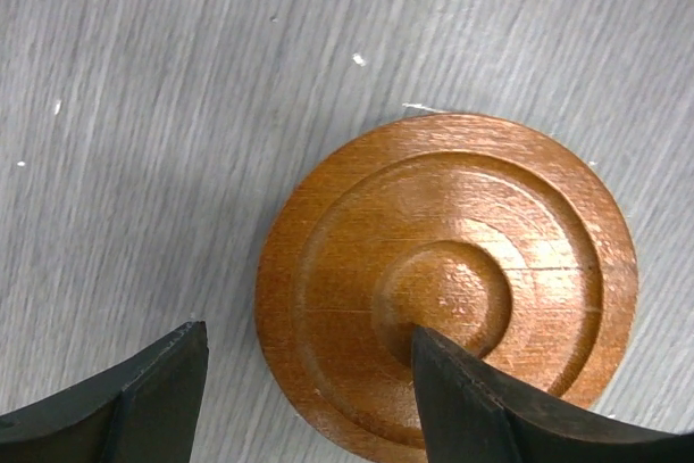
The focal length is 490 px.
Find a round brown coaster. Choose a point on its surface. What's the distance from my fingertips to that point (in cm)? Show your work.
Where the fingertips would meet: at (307, 335), depth: about 14.9 cm
Round brown coaster: at (451, 228), depth: about 13.4 cm
Forward = object depth - fingertip depth = 13.4 - 14.9 = -1.5 cm
Right of the fingertips: about 4.0 cm
Down from the fingertips: about -3.1 cm
Distance = sqrt(forward^2 + right^2 + down^2) = sqrt((-1.5)^2 + 4.0^2 + (-3.1)^2) = 5.3 cm
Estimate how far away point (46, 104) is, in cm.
14.7
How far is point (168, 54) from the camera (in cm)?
14.1
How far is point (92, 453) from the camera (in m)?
0.074
